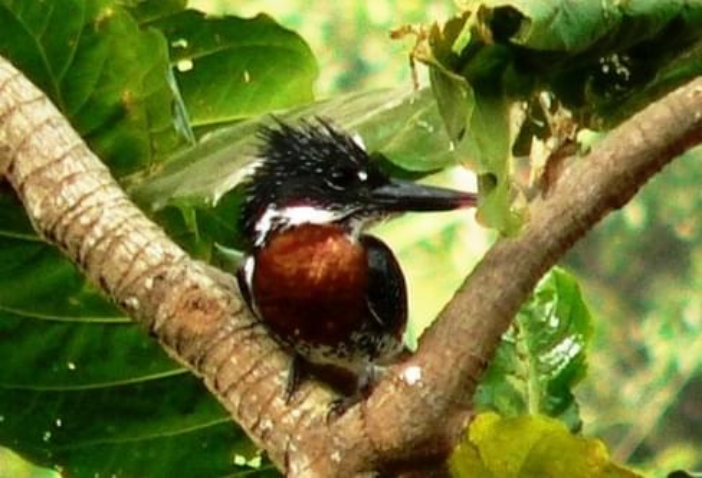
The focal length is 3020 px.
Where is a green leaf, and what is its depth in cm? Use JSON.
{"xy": [353, 113], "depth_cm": 229.3}
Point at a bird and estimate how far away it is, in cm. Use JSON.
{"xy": [328, 254], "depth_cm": 233.8}
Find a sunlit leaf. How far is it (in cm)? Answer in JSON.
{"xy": [236, 65], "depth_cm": 261.1}
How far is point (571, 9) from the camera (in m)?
1.997
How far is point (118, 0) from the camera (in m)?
2.454
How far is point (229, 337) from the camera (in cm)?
214.0
